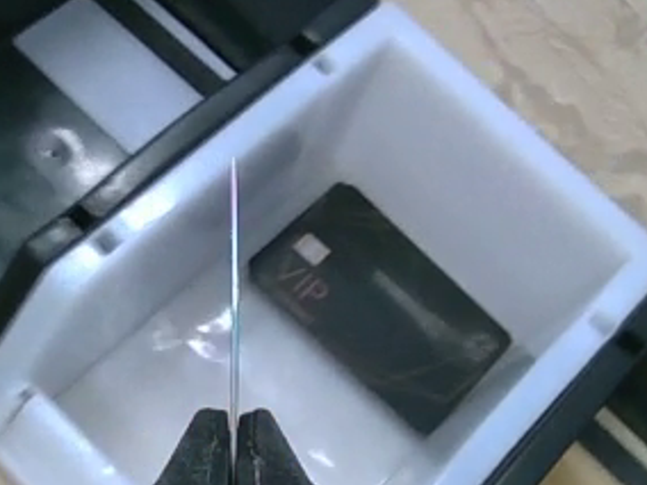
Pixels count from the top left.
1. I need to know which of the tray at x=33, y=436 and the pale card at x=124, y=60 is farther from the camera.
The pale card.
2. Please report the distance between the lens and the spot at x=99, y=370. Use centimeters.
29.8 centimeters.
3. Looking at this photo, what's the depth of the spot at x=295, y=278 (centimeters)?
32.6 centimeters.
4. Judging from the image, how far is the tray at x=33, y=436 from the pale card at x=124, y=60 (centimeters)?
16.4 centimeters.
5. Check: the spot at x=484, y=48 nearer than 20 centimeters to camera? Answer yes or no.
No.
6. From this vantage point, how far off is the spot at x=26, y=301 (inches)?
9.3 inches.
